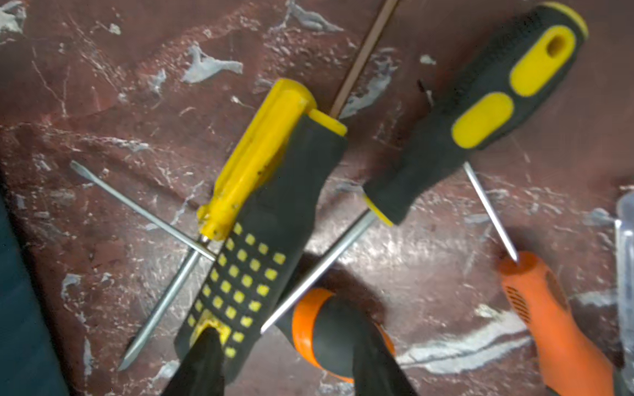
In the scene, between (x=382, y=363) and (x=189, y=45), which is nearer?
(x=382, y=363)

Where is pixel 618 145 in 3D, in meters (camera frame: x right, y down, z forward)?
(0.108, -0.019, 0.143)

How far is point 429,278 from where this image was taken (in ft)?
0.55

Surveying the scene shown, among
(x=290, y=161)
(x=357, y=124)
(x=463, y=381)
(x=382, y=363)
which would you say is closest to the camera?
(x=382, y=363)

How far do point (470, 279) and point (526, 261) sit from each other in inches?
0.91

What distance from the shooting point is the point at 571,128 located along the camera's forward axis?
142 millimetres

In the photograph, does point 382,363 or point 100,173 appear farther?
point 100,173

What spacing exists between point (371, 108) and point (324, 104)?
0.02 meters

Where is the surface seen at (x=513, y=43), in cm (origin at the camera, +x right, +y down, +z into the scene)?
(6.0, -4.4, 11.3)

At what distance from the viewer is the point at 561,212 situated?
0.15 meters

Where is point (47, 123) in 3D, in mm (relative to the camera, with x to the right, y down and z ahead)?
(-120, -31, 153)

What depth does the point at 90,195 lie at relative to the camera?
16.3cm

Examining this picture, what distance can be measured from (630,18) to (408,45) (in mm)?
73

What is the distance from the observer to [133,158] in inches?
6.14

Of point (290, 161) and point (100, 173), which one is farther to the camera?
point (100, 173)

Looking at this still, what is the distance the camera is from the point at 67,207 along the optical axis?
0.17m

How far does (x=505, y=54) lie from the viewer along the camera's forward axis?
4.48 inches

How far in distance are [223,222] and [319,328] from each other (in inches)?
2.05

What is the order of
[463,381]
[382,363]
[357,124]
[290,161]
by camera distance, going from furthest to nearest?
[463,381], [357,124], [290,161], [382,363]

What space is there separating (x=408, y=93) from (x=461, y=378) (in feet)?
0.39

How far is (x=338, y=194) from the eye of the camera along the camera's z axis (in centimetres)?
15.6

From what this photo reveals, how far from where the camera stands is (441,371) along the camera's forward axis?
18.1 cm

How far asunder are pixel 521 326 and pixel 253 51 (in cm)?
15.2
